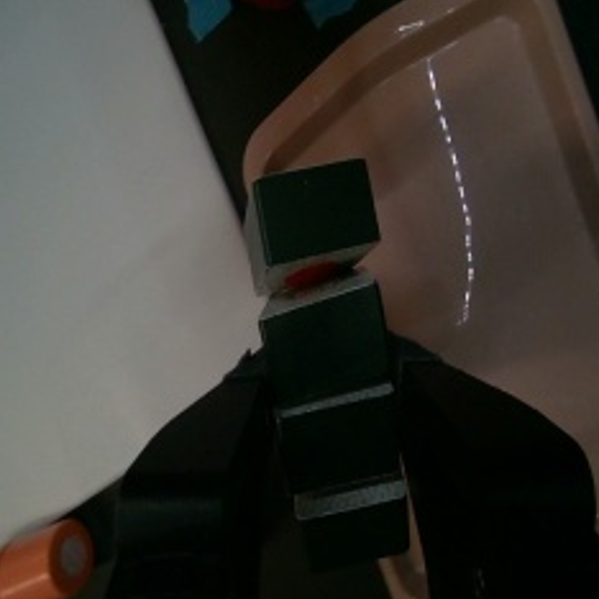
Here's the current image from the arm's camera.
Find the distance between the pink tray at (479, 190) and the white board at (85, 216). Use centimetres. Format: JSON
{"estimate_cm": 22.6}
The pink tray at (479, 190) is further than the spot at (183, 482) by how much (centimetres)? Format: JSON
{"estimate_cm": 12.3}
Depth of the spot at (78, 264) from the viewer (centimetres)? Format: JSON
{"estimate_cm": 25.2}
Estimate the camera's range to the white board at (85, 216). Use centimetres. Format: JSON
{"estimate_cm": 24.8}
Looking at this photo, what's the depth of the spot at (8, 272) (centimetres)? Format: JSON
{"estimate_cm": 26.4}
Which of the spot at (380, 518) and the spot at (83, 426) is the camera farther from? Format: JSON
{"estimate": "spot at (83, 426)"}
